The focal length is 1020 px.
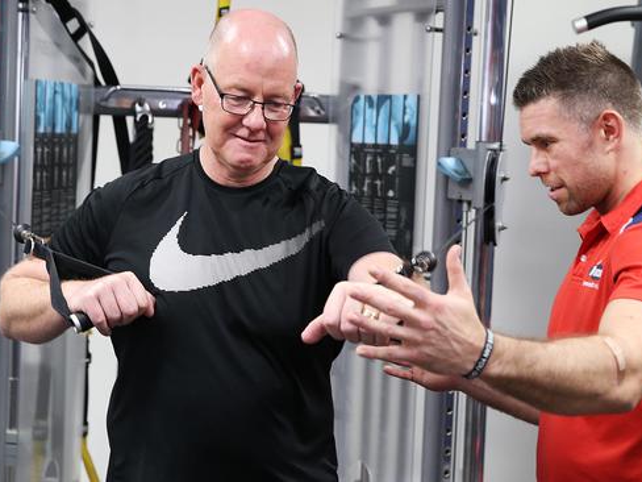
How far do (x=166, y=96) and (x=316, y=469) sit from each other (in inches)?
51.9

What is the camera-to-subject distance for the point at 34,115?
8.60 feet

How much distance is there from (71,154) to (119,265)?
4.10ft

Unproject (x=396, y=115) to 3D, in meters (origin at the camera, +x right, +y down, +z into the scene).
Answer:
(0.19, -0.32, 2.62)

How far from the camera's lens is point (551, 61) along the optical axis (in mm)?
1967

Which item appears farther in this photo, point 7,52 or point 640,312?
point 7,52

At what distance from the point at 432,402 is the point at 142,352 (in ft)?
3.28

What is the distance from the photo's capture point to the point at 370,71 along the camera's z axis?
8.82 feet

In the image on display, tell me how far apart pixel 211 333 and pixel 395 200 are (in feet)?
3.40

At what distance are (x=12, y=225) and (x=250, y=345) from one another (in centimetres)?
104

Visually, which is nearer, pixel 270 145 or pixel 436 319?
pixel 436 319

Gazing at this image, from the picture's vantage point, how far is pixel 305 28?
12.1 ft

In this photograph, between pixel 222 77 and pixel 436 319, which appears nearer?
pixel 436 319

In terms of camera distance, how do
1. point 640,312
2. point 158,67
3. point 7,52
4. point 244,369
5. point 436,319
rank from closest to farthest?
point 436,319 < point 640,312 < point 244,369 < point 7,52 < point 158,67

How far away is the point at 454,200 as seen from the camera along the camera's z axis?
2.48 metres

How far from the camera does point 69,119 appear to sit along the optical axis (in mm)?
2853

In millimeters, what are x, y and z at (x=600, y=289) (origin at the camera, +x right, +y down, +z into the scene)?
(493, 85, 1791)

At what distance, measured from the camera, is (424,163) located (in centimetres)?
266

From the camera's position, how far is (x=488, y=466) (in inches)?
154

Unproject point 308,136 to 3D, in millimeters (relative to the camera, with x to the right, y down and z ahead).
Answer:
(-45, -382, 3740)

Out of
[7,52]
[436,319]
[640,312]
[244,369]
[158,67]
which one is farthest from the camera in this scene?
[158,67]

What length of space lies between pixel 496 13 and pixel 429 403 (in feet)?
3.15

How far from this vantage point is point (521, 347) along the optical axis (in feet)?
4.23
